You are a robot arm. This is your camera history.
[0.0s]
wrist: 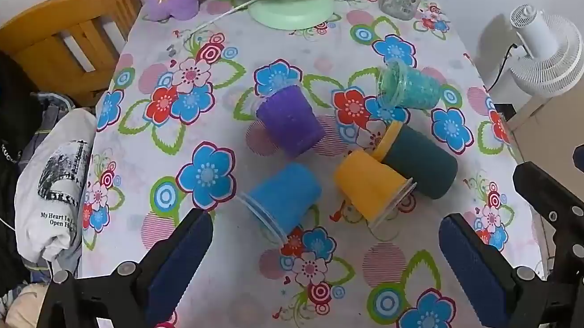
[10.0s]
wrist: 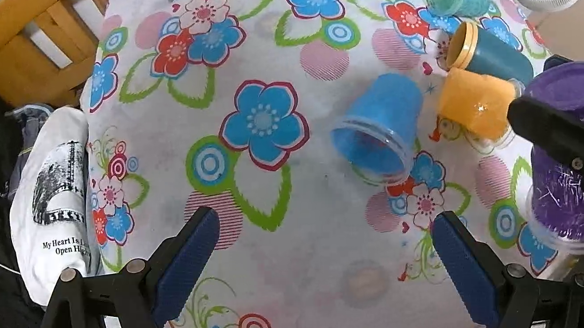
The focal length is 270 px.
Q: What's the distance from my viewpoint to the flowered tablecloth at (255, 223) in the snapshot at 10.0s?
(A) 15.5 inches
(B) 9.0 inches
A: (B)
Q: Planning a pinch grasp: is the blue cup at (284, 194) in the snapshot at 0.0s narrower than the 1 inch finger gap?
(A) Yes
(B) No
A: (B)
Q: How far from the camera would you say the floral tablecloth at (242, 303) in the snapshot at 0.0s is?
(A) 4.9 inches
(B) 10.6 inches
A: (B)
